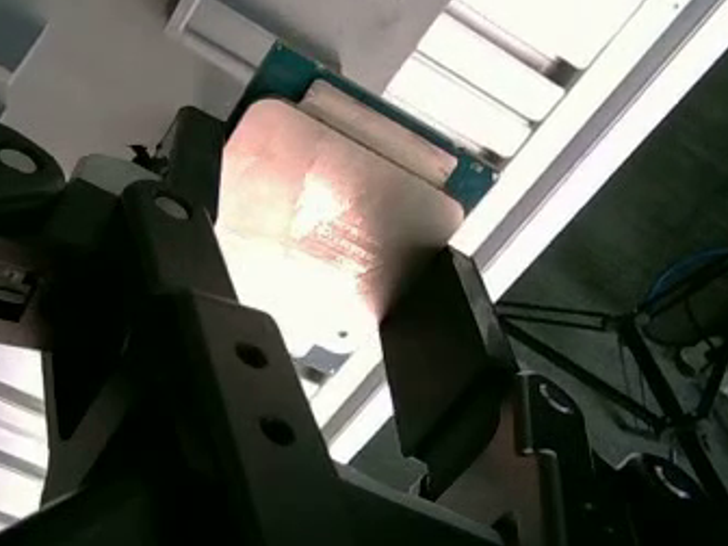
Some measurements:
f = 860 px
Question: Tell me if point (x=111, y=406) is beyond 6 cm from the camera. True or false?
Answer: True

Question: Please report the distance between the lens and point (x=640, y=219). Tell me briefly.
Answer: The range from the camera to point (x=640, y=219) is 134.0 cm.

Question: Would you say point (x=497, y=475) or point (x=61, y=148) is farther from the camera? Tell me briefly.
Answer: Comparing how far point (x=497, y=475) and point (x=61, y=148) are from the camera, the farther is point (x=61, y=148).

